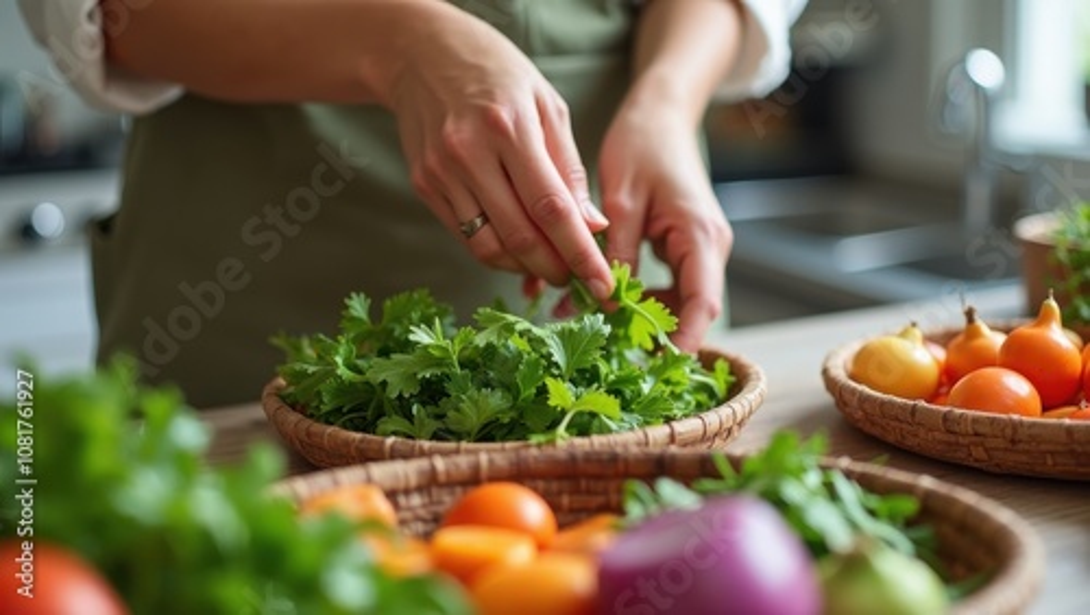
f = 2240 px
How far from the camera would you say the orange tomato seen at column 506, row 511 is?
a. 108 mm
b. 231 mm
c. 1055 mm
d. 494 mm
c. 1055 mm
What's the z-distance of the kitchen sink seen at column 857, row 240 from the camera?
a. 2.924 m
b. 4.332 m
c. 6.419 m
a. 2.924 m
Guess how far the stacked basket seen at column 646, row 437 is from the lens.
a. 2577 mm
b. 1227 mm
b. 1227 mm
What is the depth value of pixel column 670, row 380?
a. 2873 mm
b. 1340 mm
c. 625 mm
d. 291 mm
b. 1340 mm
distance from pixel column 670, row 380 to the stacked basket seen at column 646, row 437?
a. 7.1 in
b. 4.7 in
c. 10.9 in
b. 4.7 in
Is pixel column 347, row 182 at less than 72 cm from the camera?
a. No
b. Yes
a. No
